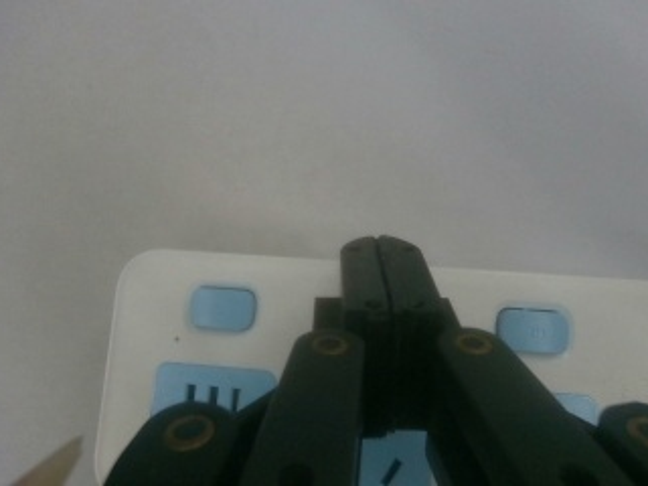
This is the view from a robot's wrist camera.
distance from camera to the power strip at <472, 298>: 11.8cm
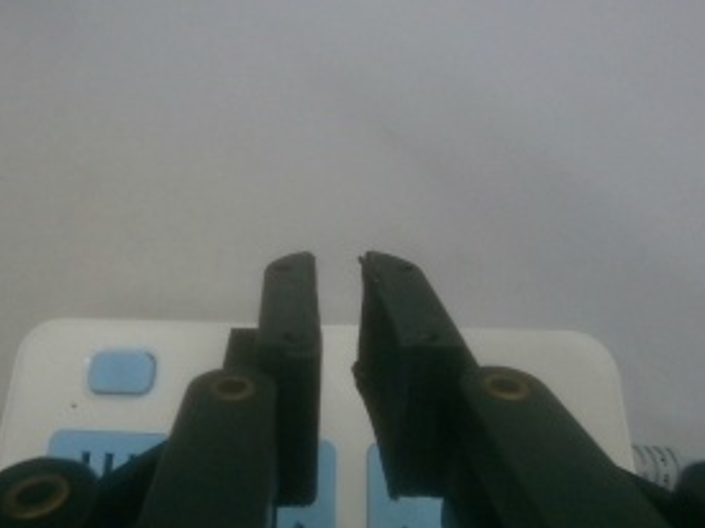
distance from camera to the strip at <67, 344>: 15.0cm
